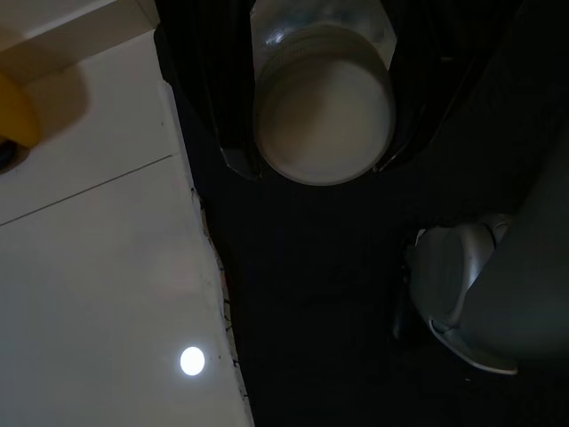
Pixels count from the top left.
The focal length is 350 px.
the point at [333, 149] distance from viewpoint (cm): 8.9
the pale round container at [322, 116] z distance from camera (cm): 8.5
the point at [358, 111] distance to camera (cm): 8.4
